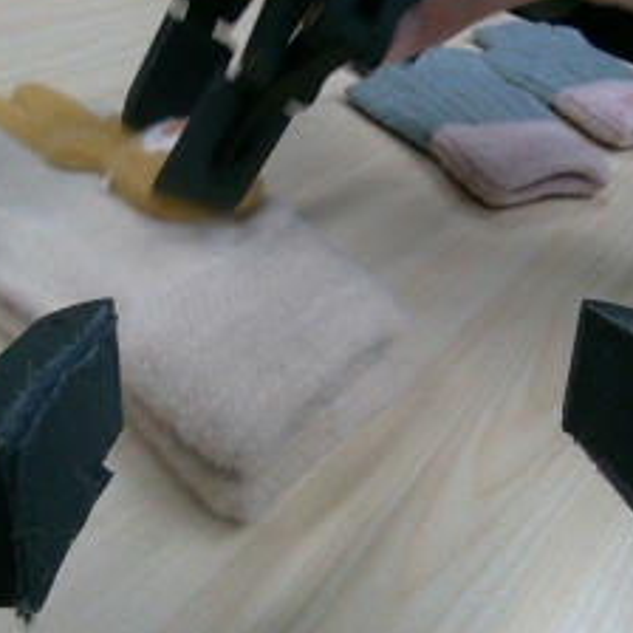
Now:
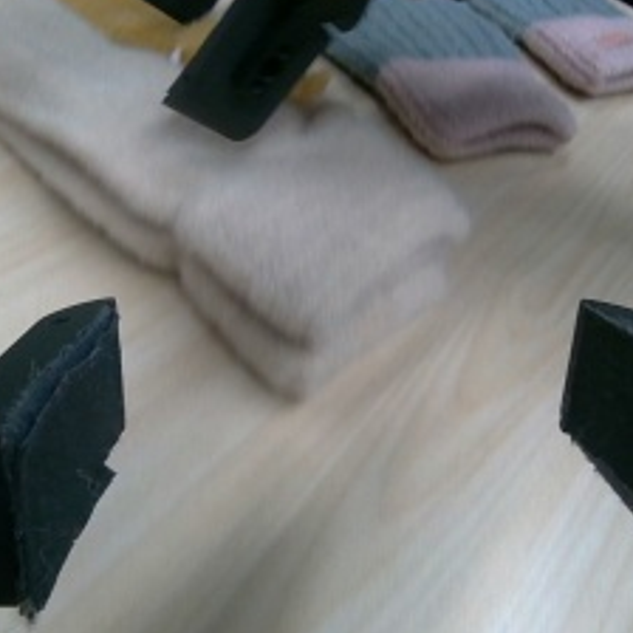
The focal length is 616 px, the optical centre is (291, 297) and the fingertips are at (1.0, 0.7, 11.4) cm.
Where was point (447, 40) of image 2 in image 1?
[488, 108]
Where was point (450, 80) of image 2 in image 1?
[496, 139]
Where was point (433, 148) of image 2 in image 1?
[487, 197]
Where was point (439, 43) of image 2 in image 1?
[481, 110]
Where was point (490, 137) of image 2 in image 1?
[535, 185]
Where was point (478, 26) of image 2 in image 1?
[514, 95]
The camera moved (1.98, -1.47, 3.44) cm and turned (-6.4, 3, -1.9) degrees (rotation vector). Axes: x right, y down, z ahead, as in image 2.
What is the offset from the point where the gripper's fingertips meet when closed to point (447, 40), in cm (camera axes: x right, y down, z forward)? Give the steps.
Match in image 1: (488, 108)
Lens distortion: small
Corrected for the turn = (488, 108) rotated by (6.4, -3, 1.9) degrees = (468, 40)
Parallax in x = 468 − 447 = 21 px
Pixels from centre = 468 − 291 = 177 px
Depth = (focal length × move right − pixels from centre × move ahead) ÷ parallax = (616 × 1.98 − 177 × 3.44) ÷ 21 = (1219.68 − 608.88) ÷ 21 = 610.8 ÷ 21 = 29.1 cm
Right of the camera = (x − centre x) × depth ÷ focal length = (447 − 291) × 29.1 ÷ 616 = 7.4 cm
Down from the camera = (y − centre y) × depth ÷ focal length = (40 − 297) × 29.1 ÷ 616 = -12.1 cm
From the fingertips = (right, down, depth) − fingertips = (7.4, -12.1, 29.1) − (1.0, 0.7, 11.4) = (6.4, -12.8, 17.7) cm
If I closed now, would that point be between the fingertips? no
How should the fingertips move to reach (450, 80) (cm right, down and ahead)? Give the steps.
Match in image 1: (496, 139)
Lens distortion: small
Corrected for the turn = (496, 139) rotated by (6.4, -3, 1.9) degrees = (474, 73)
Parallax in x = 474 − 450 = 24 px
Pixels from centre = 474 − 291 = 183 px
Depth = (focal length × move right − pixels from centre × move ahead) ÷ parallax = (616 × 1.98 − 183 × 3.44) ÷ 24 = (1219.68 − 629.52) ÷ 24 = 590.16 ÷ 24 = 24.6 cm
Right of the camera = (x − centre x) × depth ÷ focal length = (450 − 291) × 24.6 ÷ 616 = 6.3 cm
Down from the camera = (y − centre y) × depth ÷ focal length = (80 − 297) × 24.6 ÷ 616 = -8.7 cm
From the fingertips = (right, down, depth) − fingertips = (6.3, -8.7, 24.6) − (1.0, 0.7, 11.4) = (5.3, -9.4, 13.2) cm
If I closed now, would that point be between the fingertips? no
